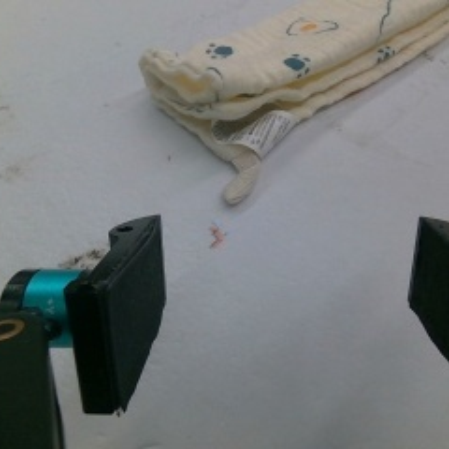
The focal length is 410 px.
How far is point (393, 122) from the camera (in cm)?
21.7
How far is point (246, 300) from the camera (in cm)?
15.3
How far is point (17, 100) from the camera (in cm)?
23.0
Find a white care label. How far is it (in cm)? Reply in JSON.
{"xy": [255, 133], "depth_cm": 19.5}
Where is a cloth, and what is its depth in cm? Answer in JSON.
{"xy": [255, 79], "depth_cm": 18.7}
